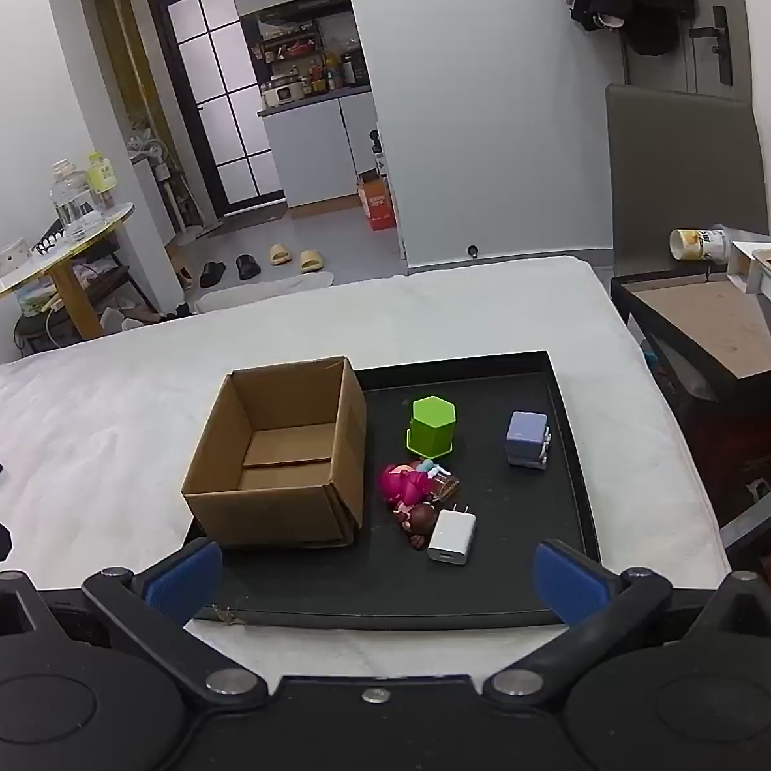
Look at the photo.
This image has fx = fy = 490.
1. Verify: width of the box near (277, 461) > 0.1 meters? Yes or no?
Yes
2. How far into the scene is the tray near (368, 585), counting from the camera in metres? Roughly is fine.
0.44
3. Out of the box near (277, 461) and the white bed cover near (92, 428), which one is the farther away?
white bed cover
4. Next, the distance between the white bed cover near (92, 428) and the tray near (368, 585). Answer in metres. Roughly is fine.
0.61
